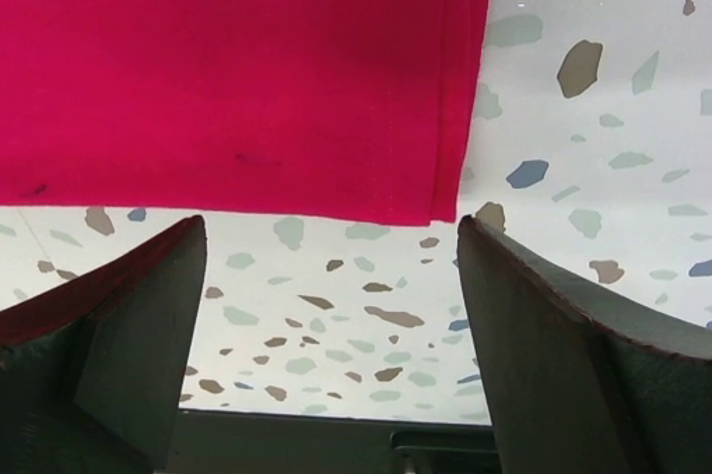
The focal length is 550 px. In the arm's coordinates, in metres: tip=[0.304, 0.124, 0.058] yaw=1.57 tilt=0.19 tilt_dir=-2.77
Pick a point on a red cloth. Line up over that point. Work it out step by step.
Red cloth: pixel (202, 14)
Spot straight below the gripper: (342, 123)
Gap right in the picture ≈ -0.042 m
Gap up in the picture ≈ 0.039 m
Picture right, in the arm's axes = (cos(yaw), sin(yaw)) = (cos(1.57), sin(1.57)) = (0.001, 1.000)
Picture up, in the arm's axes = (-sin(yaw), cos(yaw)) = (-1.000, 0.001)
Move = gap right × picture right + gap up × picture up = -0.042 × (0.001, 1.000) + 0.039 × (-1.000, 0.001) = (-0.039, -0.042) m
Goal = tip + move = (0.304, 0.124) + (-0.039, -0.042) = (0.265, 0.082) m
Length of the move = √((-0.039)² + (-0.042)²) = 0.057 m
Lined up before moving (within 0.02 m)? 0.057 ≥ 0.02, so no
